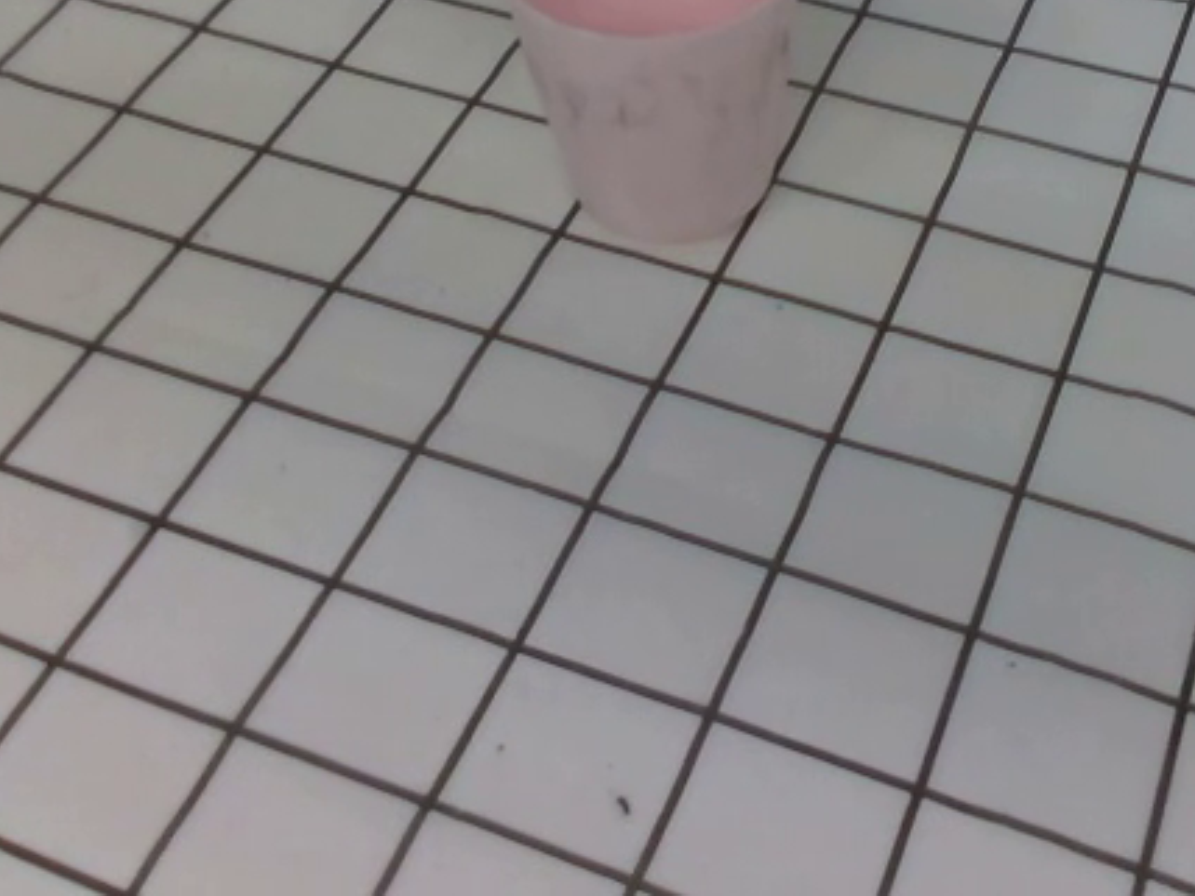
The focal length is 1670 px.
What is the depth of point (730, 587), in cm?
41.2
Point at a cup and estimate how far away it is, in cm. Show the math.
Position in the image: (651, 57)
Endpoints: (532, 74), (792, 22)
Apparent size = sqrt((792 - 532)^2 + (74 - 22)^2) = 265 px
Real size: about 7.0 cm
Distance from the camera = focal length * real size / apparent size = 1670 * 7.0 / 265 = 44.1 cm
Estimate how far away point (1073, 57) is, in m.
0.53
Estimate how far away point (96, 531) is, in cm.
42.4
